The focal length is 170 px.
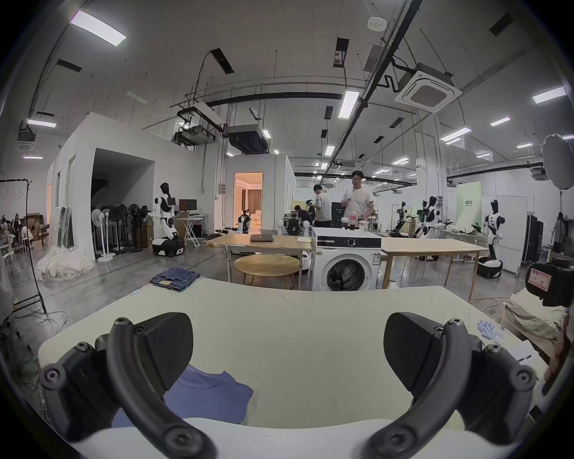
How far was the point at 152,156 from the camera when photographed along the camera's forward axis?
3524mm

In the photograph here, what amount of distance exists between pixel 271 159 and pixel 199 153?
2671 millimetres

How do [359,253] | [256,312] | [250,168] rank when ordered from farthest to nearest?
[250,168], [359,253], [256,312]

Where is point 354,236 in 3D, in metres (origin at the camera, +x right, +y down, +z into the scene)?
(0.564, 0.060, 1.390)

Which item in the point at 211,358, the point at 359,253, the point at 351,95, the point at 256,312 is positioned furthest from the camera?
the point at 351,95

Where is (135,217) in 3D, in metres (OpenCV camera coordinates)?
(-3.776, -0.295, 3.286)

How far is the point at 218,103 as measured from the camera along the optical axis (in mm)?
3309

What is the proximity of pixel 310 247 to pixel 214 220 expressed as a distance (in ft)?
16.817

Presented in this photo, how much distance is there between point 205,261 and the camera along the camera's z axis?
3.136m

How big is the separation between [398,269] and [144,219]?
20.051 feet

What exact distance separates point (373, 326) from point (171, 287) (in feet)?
3.484

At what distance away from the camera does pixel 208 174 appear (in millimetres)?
5607

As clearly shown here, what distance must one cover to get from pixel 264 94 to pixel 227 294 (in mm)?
4146

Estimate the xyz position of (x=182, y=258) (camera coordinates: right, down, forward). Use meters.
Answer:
(-2.163, 0.611, 3.193)

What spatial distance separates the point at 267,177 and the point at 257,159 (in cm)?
83.6

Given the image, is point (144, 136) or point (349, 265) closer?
point (349, 265)

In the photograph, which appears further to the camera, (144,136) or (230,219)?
(230,219)

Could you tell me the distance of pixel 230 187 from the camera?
20.828 feet

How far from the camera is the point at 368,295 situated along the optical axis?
0.931 m

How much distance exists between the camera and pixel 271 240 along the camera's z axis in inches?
64.82

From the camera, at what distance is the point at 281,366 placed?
437 millimetres

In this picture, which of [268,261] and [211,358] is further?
[268,261]

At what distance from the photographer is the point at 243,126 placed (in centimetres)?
459.9
